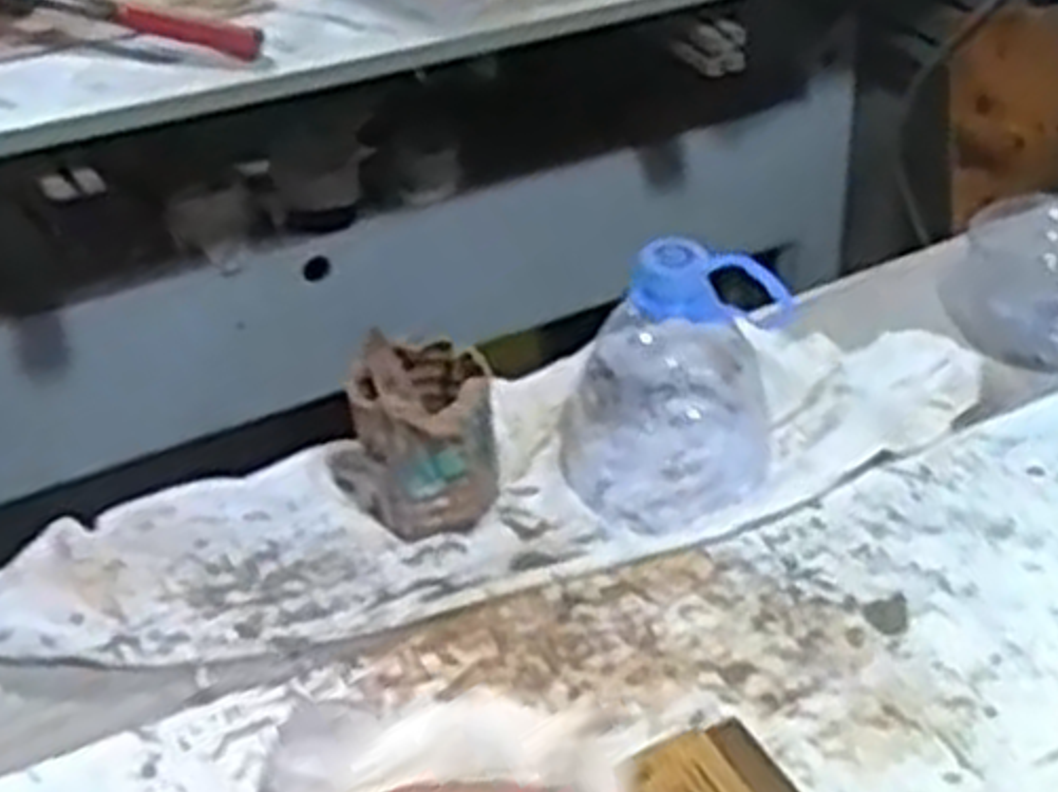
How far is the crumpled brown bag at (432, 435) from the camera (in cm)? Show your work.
Edge pixels: (421, 342), (421, 539)
Physical size ≈ 9.3 cm
Apparent size = 539 − 342 = 197 px
Focal length ≈ 1610 px
Depth = focal length × physical size ÷ apparent size = 1610 × 9.3 ÷ 197 = 76.0 cm
